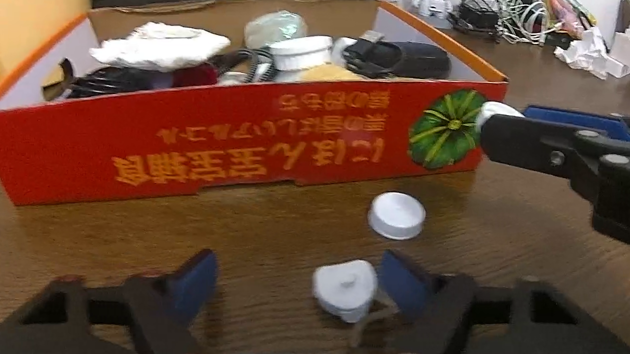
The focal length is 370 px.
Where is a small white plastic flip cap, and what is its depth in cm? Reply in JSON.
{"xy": [396, 216], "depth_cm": 19.8}
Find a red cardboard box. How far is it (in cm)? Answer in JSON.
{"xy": [165, 142], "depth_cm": 18.7}
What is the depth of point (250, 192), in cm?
22.2
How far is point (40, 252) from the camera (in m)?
0.169
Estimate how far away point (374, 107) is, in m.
0.199
